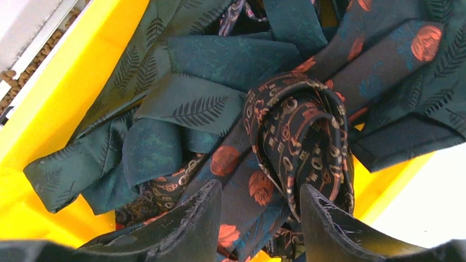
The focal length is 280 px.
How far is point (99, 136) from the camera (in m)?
0.215
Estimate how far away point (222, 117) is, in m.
0.187
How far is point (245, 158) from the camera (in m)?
0.200
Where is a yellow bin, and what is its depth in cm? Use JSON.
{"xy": [43, 121], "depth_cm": 19.2}
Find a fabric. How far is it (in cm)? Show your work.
Position in the image: (246, 107)
Endpoints: (58, 151), (431, 151)
Span in the image = 431 − 58 = 373 px
Physical span ≈ 25.2 cm
Depth = focal length × physical span / span in the image = 280 × 25.2 / 373 = 18.9 cm
